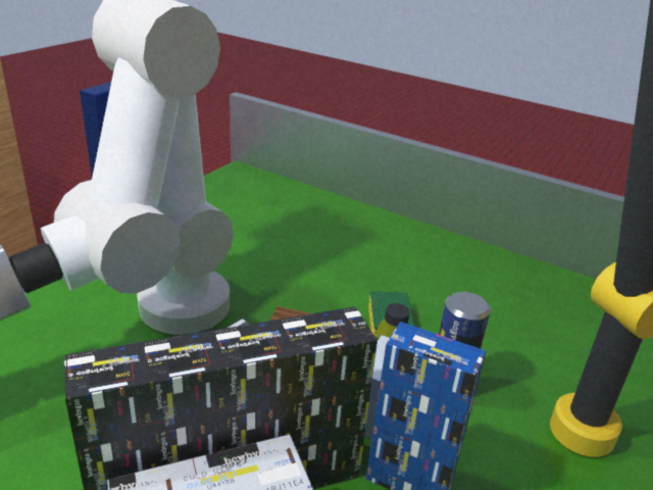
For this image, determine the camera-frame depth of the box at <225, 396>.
~54.7 cm

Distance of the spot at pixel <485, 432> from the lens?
~74.2 cm

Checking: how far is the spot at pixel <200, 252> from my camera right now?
~81.2 cm

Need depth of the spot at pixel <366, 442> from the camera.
~71.7 cm

